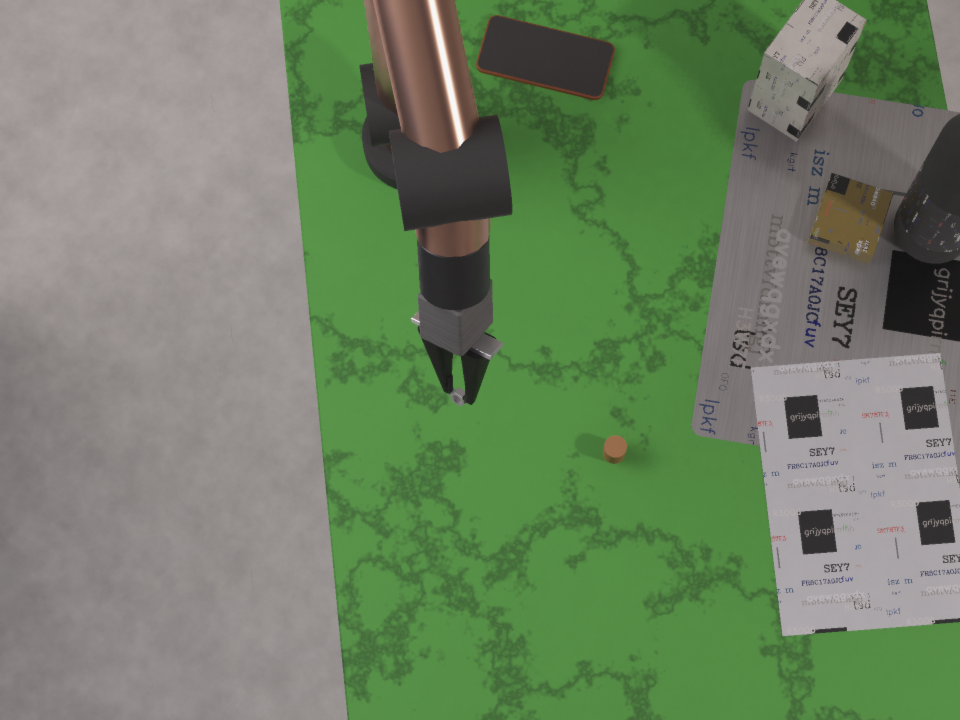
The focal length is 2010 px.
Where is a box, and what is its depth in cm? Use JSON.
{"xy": [850, 218], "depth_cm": 223.6}
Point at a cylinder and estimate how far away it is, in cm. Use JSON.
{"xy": [614, 449], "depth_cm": 216.5}
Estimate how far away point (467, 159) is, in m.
1.715
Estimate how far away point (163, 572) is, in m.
3.015
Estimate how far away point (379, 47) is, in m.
1.975
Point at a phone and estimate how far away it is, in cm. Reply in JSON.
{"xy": [545, 57], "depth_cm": 231.3}
